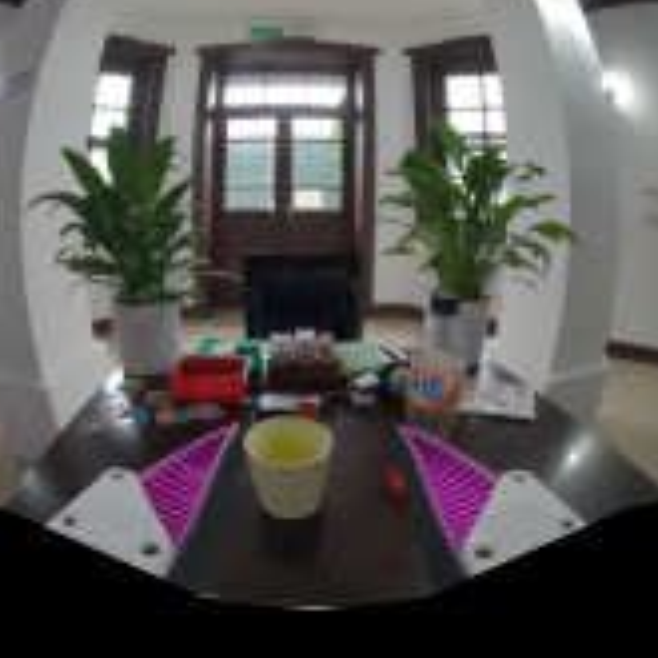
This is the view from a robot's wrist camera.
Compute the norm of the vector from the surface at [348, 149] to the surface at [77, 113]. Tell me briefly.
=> Estimated: 3.06 m.
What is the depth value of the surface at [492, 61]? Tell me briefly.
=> Approximately 2.41 m.
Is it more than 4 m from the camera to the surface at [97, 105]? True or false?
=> false
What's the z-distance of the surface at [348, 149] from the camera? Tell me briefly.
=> Maybe 3.53 m.
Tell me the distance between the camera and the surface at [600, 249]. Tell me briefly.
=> It's roughly 1.07 m from the lens.
